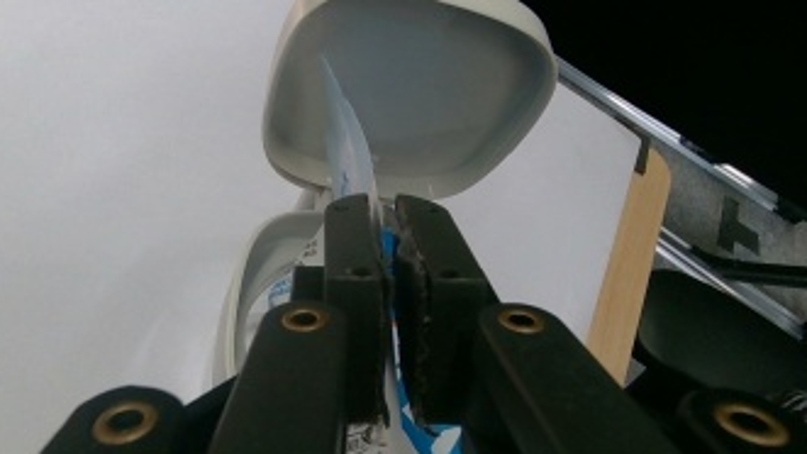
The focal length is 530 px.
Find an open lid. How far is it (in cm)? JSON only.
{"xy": [415, 69], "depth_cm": 14.2}
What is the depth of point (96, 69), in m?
0.295
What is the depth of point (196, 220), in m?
0.275
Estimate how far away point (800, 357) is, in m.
0.411
